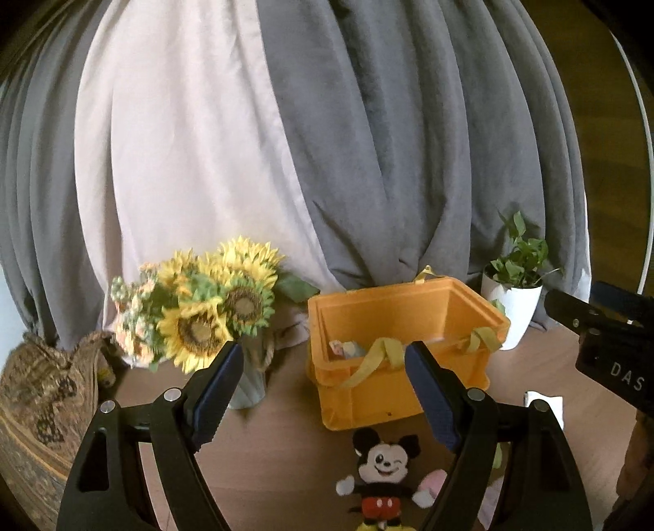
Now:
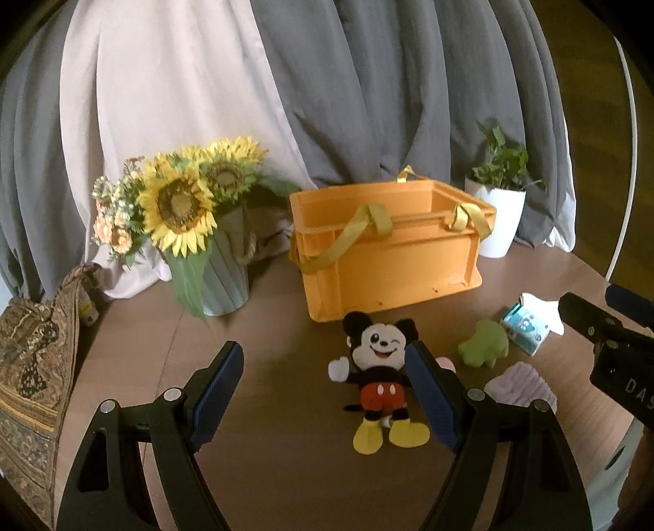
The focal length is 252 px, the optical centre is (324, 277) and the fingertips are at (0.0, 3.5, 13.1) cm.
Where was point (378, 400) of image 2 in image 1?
[376, 510]
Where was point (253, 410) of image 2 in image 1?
[267, 504]
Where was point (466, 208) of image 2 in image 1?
[480, 332]
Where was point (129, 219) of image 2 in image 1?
[150, 337]
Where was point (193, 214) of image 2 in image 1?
[213, 344]
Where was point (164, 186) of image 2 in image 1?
[183, 317]
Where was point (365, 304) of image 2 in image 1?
[375, 414]
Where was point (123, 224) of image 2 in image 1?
[144, 337]
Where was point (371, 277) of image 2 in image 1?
[382, 395]
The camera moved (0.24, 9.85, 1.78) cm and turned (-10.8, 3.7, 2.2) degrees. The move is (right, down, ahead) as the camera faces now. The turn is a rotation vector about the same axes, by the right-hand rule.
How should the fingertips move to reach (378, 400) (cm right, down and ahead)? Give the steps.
Same point in image 1: (376, 510)
Lens distortion: too large to triangulate
Depth ~ 20.6 cm
Right of the camera ~ 5.0 cm
Down from the camera ~ 11.2 cm
From the fingertips = (right, down, depth) - fingertips = (5.0, 11.2, 20.6) - (0.0, 3.5, 13.1) = (5.0, 7.7, 7.5) cm
Between the fingers? no
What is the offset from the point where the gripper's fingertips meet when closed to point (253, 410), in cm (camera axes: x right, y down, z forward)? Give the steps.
Same point in image 1: (267, 504)
Lens distortion: too large to triangulate
Depth ~ 24.3 cm
Right of the camera ~ -7.9 cm
Down from the camera ~ 14.7 cm
From the fingertips = (right, down, depth) - fingertips = (-7.9, 14.7, 24.3) - (0.0, 3.5, 13.1) = (-7.9, 11.2, 11.2) cm
Between the fingers? no
